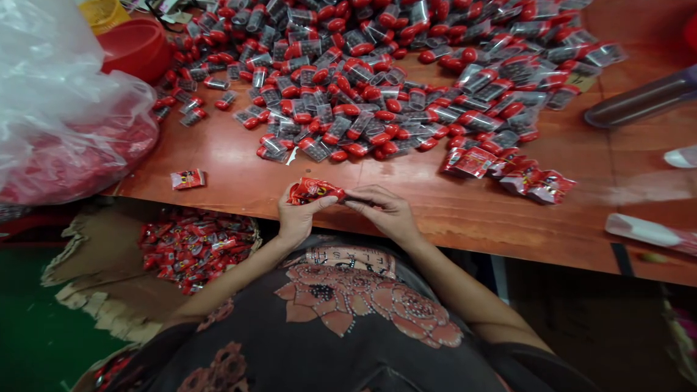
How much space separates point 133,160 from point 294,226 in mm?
453

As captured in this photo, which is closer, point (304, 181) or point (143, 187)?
point (304, 181)

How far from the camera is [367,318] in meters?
0.18

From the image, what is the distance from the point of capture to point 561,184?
1.464ft

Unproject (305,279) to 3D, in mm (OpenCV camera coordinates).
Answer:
(-48, 119, 212)

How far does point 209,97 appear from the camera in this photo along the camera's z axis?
0.42 m

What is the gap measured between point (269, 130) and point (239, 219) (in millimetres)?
381

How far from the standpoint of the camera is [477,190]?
436mm

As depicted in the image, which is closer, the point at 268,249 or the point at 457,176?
the point at 268,249

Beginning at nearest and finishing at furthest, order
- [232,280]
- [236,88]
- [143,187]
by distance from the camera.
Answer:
[232,280]
[143,187]
[236,88]

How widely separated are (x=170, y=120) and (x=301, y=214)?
0.52 m

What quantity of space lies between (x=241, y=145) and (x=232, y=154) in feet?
0.13

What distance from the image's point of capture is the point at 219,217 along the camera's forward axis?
547 mm

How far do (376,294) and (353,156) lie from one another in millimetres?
321

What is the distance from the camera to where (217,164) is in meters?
0.40

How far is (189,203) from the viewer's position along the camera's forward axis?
0.38 meters

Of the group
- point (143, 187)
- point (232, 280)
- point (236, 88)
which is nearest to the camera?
point (232, 280)

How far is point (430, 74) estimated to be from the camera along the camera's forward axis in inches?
19.38

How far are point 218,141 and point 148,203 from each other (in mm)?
499

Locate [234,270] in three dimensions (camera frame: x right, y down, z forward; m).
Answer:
(-0.174, 0.150, 0.271)

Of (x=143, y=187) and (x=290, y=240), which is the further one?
(x=143, y=187)

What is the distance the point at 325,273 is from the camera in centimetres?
23.2

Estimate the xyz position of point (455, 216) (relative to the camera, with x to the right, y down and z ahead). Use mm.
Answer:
(198, 49, 423)
